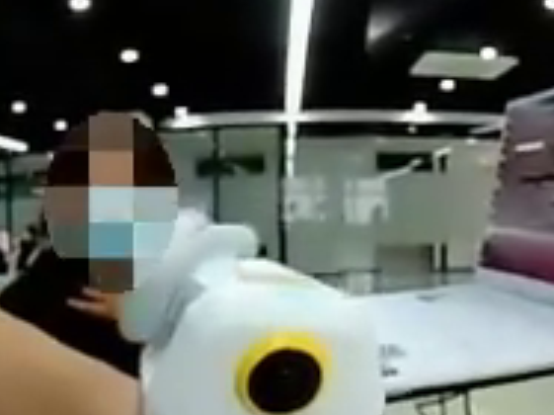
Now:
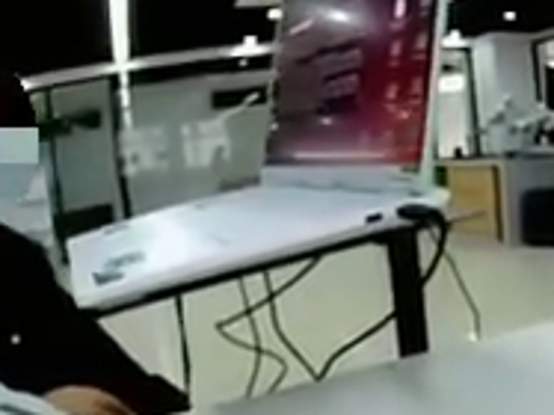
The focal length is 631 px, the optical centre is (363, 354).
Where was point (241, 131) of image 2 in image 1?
[401, 195]
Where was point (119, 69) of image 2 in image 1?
[289, 119]
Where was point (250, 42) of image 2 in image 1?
[419, 110]
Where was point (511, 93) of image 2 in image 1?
out of view
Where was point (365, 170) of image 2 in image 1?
out of view
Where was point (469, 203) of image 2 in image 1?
out of view
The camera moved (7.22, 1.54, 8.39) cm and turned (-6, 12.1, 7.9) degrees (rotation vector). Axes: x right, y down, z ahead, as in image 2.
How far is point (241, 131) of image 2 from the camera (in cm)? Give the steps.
Match in image 1: (401, 195)
Lens distortion: too large to triangulate
Estimated depth ≈ 524.8 cm
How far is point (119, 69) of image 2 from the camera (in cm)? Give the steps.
Match in image 1: (289, 119)
Lens distortion: too large to triangulate
Estimated depth ≈ 500.2 cm
